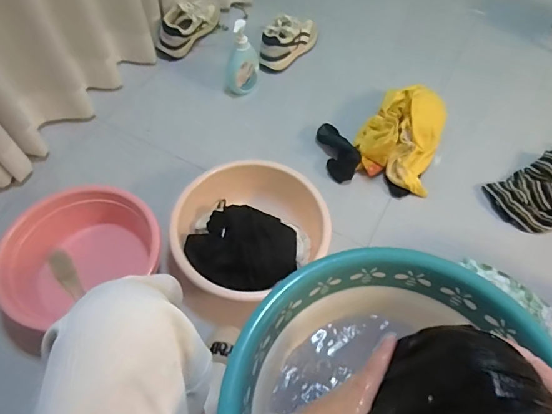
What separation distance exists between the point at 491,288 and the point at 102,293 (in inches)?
16.69

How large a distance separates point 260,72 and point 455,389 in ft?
3.55

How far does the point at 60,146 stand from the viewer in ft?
3.35

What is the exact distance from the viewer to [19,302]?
2.574 ft

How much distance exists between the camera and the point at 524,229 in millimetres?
947

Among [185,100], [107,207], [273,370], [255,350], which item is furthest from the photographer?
[185,100]

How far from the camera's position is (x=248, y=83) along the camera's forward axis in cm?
118.9

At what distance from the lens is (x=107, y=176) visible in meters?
1.03

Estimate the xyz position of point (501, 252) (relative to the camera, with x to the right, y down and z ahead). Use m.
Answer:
(0.550, 0.112, 0.966)

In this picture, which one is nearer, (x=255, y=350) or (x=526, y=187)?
(x=255, y=350)

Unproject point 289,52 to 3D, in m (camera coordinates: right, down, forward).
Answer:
(0.042, -0.484, 1.240)

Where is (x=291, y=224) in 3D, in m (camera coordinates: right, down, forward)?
(0.033, 0.038, 0.842)

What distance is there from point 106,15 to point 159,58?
8.15 inches

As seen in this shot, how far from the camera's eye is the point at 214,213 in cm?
85.4

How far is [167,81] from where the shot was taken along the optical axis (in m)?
1.18

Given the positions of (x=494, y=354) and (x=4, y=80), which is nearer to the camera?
(x=494, y=354)

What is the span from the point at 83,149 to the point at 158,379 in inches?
33.21

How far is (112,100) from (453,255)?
100.1 centimetres

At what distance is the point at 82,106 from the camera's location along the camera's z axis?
107.6 cm

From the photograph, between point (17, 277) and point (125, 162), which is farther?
point (125, 162)

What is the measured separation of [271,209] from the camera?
92.2 cm

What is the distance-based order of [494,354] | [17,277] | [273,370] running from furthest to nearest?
[17,277] → [273,370] → [494,354]

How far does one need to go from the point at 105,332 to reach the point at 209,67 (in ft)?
3.59
